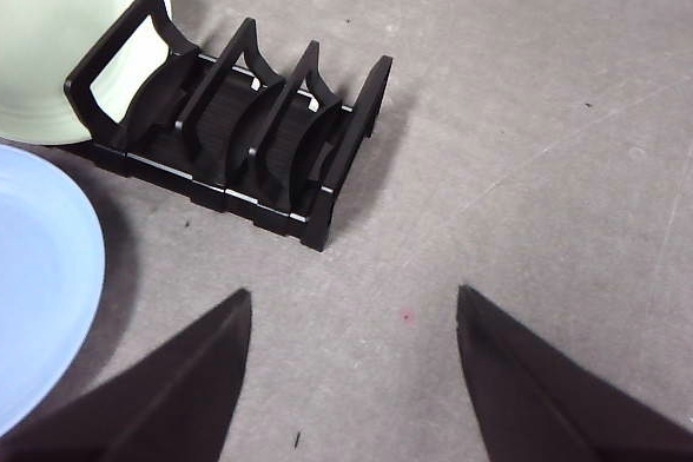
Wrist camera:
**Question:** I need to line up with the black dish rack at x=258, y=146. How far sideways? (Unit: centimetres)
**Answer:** 5.6 cm left

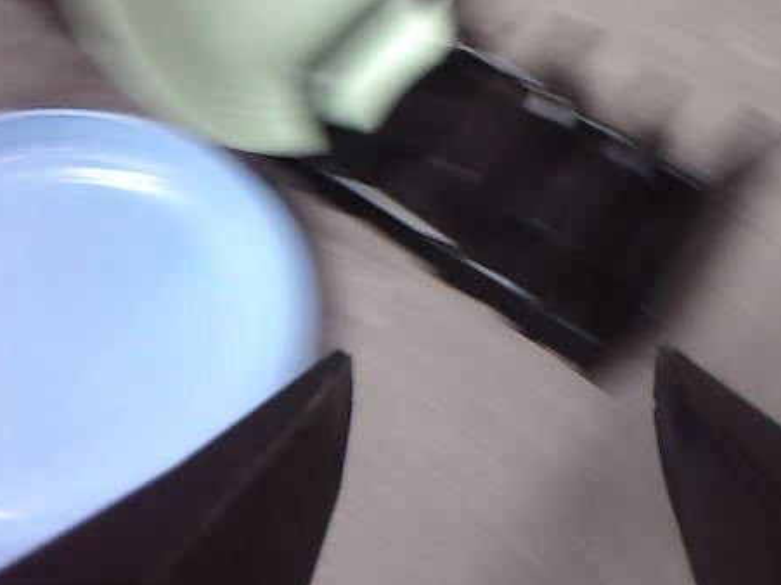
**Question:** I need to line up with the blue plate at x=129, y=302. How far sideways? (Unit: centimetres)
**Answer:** 15.1 cm left

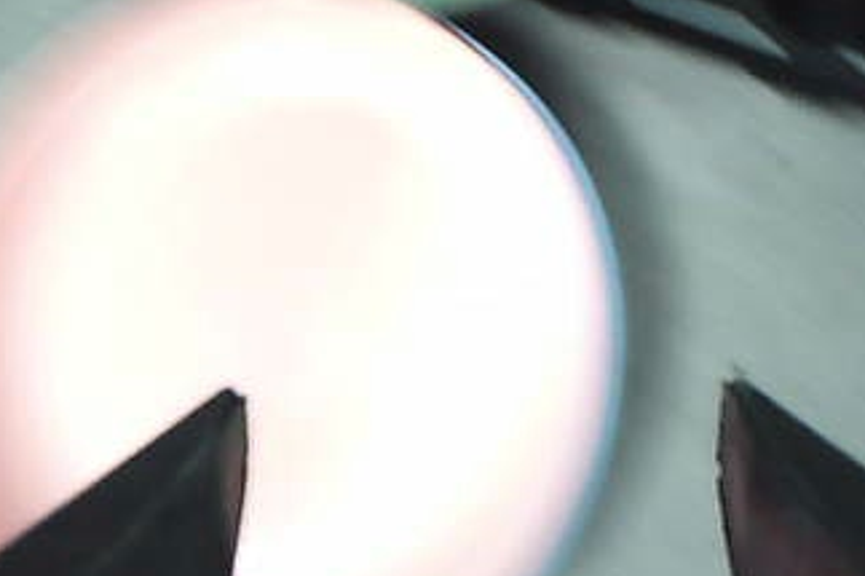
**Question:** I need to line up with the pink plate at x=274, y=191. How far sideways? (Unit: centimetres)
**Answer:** 6.4 cm left

